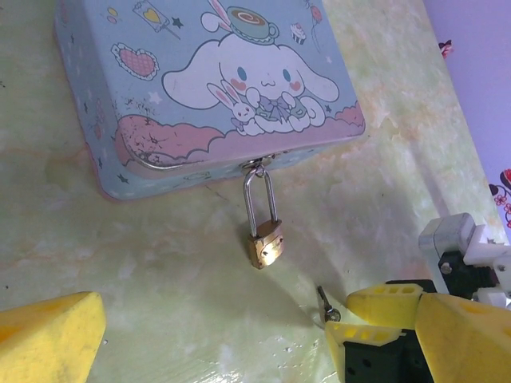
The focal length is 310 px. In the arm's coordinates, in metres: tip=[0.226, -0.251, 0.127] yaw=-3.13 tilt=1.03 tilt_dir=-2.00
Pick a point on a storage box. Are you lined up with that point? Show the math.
Storage box: at (192, 89)
Spot straight below the gripper: (144, 299)
Error right in the picture ~ -0.015 m (measured in the arm's xy plane; from this camera angle, the point appears right of the landing spot)
Error up in the picture ~ 0.092 m
Picture right, in the arm's axes = (cos(yaw), sin(yaw)) = (cos(-3.13), sin(-3.13)) = (-1.000, -0.012)
Picture up, in the arm's axes = (-sin(yaw), cos(yaw)) = (0.012, -1.000)
Move = error right * picture right + error up * picture up = -0.015 * (-1.000, -0.012) + 0.092 * (0.012, -1.000) = (0.016, -0.092) m
Goal = tip + move = (0.226, -0.251) + (0.016, -0.092) = (0.242, -0.343) m
Distance to move = sqrt(0.016**2 + (-0.092)**2) = 0.093 m
Lined up (within 0.02 m)? 0.093 >= 0.02, so no
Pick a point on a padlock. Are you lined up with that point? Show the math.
Padlock: at (265, 238)
Spot straight below the gripper: (144, 299)
Error right in the picture ~ 0.070 m
Error up in the picture ~ 0.042 m
Picture right, in the arm's axes = (cos(yaw), sin(yaw)) = (cos(-3.13), sin(-3.13)) = (-1.000, -0.012)
Picture up, in the arm's axes = (-sin(yaw), cos(yaw)) = (0.012, -1.000)
Move = error right * picture right + error up * picture up = 0.070 * (-1.000, -0.012) + 0.042 * (0.012, -1.000) = (-0.069, -0.043) m
Goal = tip + move = (0.226, -0.251) + (-0.069, -0.043) = (0.157, -0.294) m
Distance to move = sqrt((-0.069)**2 + (-0.043)**2) = 0.081 m
Lined up (within 0.02 m)? 0.081 >= 0.02, so no
